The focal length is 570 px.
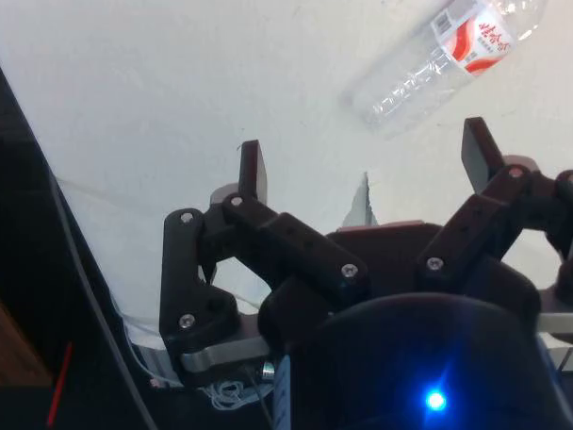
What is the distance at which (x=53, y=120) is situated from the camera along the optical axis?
63.3 cm

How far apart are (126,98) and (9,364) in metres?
0.672

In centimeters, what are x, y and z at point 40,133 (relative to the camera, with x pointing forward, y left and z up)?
(64.5, 27.2, 9.0)

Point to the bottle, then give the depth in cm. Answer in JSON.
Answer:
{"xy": [451, 56], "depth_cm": 51.4}

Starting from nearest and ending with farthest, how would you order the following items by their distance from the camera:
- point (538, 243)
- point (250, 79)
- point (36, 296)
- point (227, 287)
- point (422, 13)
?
point (422, 13)
point (250, 79)
point (538, 243)
point (227, 287)
point (36, 296)

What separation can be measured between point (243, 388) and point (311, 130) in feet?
1.930

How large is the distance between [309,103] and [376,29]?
10.4 centimetres

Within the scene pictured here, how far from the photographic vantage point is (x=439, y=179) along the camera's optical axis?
0.696 m

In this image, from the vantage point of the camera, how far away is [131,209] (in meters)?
0.730

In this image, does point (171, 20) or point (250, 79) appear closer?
point (171, 20)

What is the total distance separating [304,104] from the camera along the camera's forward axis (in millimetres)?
619

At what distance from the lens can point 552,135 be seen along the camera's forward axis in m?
0.650

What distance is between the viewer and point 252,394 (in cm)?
106.1

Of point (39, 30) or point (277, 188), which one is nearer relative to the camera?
point (39, 30)

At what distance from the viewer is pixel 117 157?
26.35 inches

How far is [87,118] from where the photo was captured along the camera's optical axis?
63.2 cm

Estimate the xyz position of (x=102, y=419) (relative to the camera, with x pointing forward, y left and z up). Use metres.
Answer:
(1.069, 0.341, -0.378)

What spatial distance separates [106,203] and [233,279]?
0.215 meters
